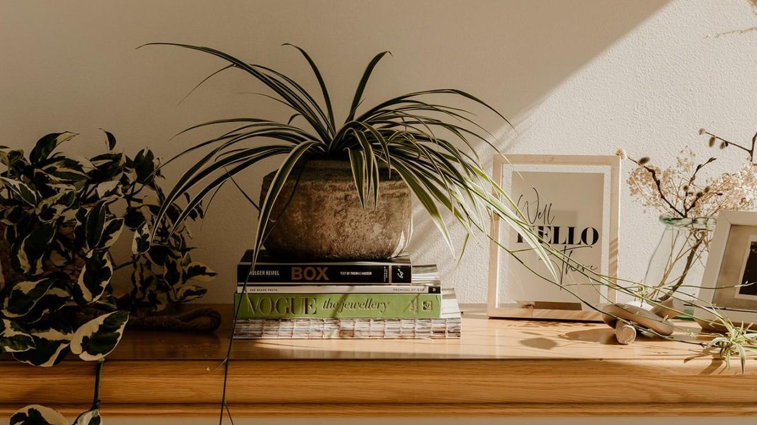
Based on this photo, what's the distance between the concrete planter pot at <338, 216> and the glass vase at <679, 257> (metres)?
0.52

The concrete planter pot at <338, 216> or the green book at <336, 304>: which one's larger?
green book

Can you tell me whether the black book at <324, 272> or the glass vase at <679, 257> is the bigger object?
black book

gripper aperture needed for the glass vase at <679, 257> (metres)?
0.07

